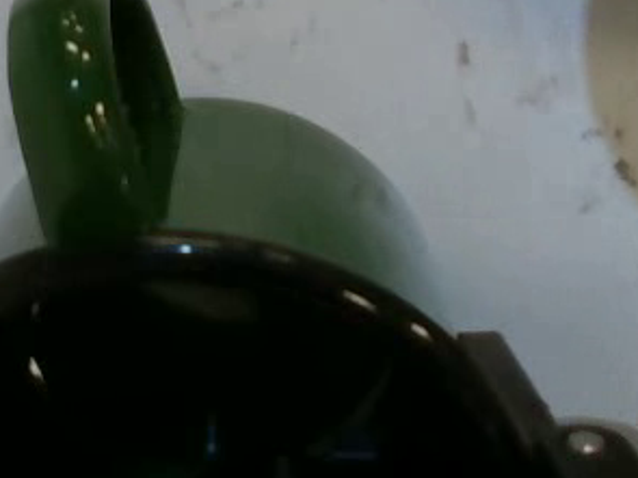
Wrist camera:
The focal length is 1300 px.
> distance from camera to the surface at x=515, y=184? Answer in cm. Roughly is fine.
Around 25 centimeters.
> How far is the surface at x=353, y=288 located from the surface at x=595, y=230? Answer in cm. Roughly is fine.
Roughly 11 centimeters.
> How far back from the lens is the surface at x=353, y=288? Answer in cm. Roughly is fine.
That's 14 centimeters.
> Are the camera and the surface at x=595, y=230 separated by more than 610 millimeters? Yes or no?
no
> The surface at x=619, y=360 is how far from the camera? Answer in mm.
Roughly 244 millimeters from the viewpoint.
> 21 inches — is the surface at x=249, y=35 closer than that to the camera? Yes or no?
yes
